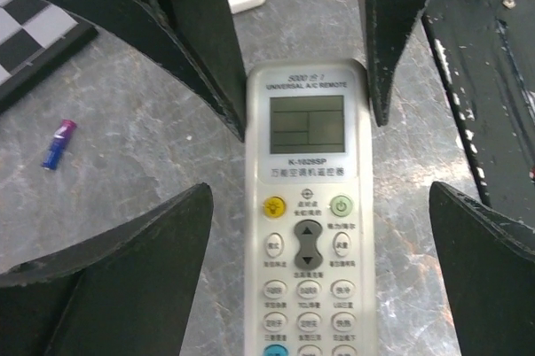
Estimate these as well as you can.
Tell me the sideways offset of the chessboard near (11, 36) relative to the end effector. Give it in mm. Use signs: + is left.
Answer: 279
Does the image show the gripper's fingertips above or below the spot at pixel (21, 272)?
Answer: above
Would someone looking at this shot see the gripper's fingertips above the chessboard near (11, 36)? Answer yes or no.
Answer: no
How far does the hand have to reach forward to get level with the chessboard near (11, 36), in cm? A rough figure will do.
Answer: 21
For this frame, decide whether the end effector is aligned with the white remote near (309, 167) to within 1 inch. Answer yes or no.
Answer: yes
